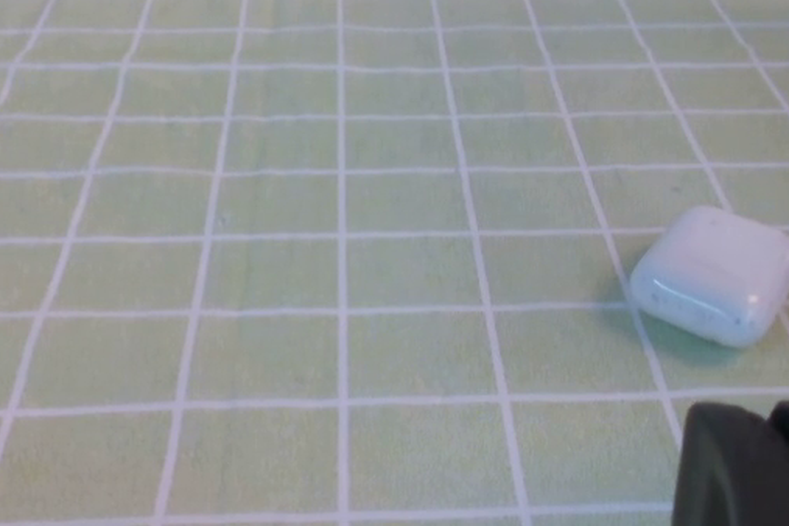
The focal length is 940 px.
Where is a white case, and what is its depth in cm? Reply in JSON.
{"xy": [715, 274], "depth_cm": 29.3}
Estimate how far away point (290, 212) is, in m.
0.348
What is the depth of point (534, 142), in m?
0.383
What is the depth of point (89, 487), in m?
0.256
